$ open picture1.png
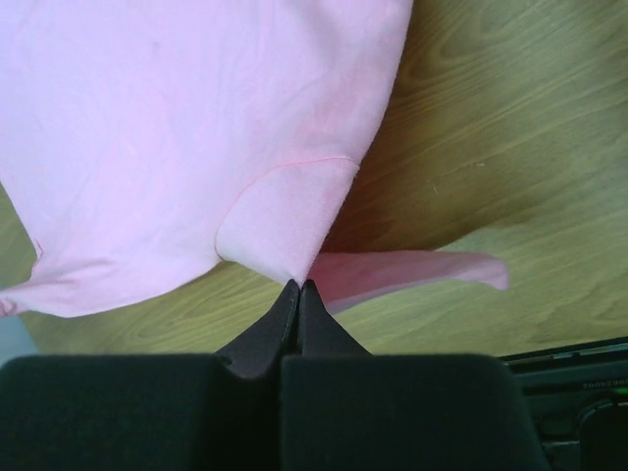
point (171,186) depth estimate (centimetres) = 36.3
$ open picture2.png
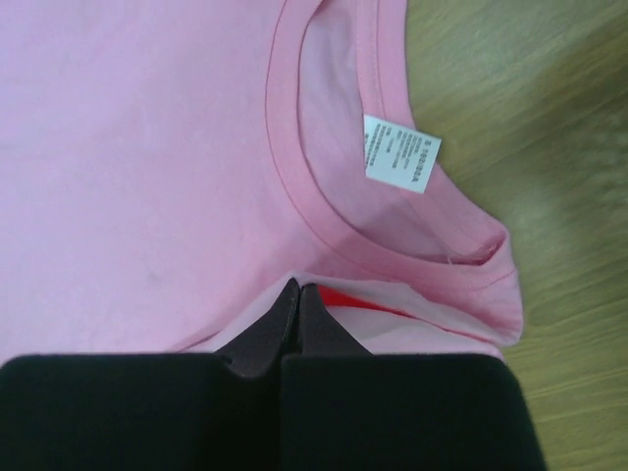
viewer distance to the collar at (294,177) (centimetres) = 23.0
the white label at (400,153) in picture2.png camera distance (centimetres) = 20.9
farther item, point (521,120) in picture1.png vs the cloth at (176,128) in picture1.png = cloth at (176,128) in picture1.png
